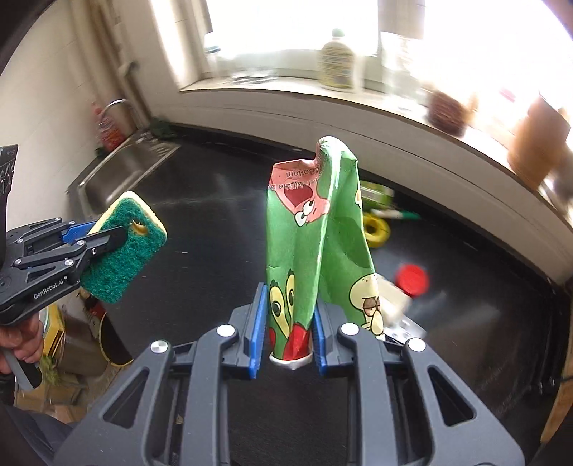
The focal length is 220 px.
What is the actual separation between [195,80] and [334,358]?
759 millimetres

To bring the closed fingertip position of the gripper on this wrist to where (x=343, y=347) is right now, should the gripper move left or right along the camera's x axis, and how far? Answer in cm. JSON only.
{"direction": "right", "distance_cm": 1.9}

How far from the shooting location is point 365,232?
0.345 meters

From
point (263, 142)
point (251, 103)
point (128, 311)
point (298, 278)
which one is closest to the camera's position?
point (298, 278)

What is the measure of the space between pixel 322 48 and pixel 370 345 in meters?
0.407

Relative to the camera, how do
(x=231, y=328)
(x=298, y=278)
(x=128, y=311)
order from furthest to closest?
(x=128, y=311), (x=298, y=278), (x=231, y=328)

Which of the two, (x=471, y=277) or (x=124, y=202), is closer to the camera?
(x=124, y=202)

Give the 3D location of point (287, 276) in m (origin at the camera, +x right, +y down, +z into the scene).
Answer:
(0.000, 0.020, 0.107)

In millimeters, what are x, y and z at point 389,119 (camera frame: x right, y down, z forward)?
(159, -180, 283)

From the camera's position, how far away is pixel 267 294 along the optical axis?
10.8 centimetres

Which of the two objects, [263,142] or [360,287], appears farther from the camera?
[263,142]

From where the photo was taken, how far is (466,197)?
281 millimetres

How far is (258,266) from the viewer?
1.119ft

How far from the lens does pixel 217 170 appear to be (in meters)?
0.496

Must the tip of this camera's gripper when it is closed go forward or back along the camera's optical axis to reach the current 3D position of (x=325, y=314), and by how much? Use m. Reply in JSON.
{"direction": "back", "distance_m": 0.041}

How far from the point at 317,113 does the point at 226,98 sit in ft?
0.795

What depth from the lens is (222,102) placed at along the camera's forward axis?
45.8cm

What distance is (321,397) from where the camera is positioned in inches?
8.77

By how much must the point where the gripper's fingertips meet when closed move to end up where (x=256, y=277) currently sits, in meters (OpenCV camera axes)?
(-0.049, 0.029, 0.201)

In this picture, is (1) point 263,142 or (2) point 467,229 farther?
(1) point 263,142

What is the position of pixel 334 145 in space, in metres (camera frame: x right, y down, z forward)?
(0.025, -0.049, 0.111)

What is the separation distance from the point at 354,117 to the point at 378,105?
4.9cm

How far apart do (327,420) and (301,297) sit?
237 millimetres

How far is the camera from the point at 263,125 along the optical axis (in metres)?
0.452

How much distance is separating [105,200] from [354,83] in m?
0.754

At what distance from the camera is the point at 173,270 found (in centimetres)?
35.1

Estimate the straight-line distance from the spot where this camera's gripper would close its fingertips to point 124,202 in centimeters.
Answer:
15.1
